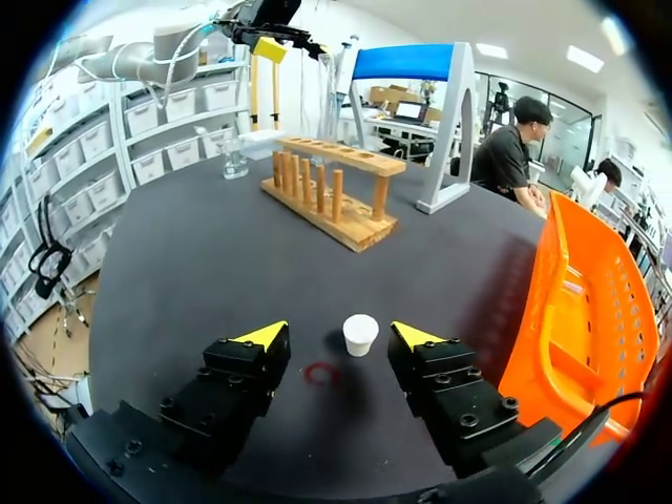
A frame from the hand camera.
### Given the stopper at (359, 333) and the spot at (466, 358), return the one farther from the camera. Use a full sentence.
Of the stopper at (359, 333) and the spot at (466, 358), the more remote from the camera is the stopper at (359, 333).

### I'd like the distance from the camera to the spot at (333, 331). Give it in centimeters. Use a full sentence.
The z-distance from the camera to the spot at (333, 331) is 15.4 cm.

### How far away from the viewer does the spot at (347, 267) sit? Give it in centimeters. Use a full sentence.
From where the picture was taken, the spot at (347, 267) is about 21.1 cm away.

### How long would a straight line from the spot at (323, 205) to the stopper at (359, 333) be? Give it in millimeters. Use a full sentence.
As the crow flies, the spot at (323, 205) to the stopper at (359, 333) is 174 mm.

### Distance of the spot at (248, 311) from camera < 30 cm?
Yes

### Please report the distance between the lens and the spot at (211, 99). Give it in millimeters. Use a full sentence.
In camera coordinates, the spot at (211, 99) has a depth of 1273 mm.

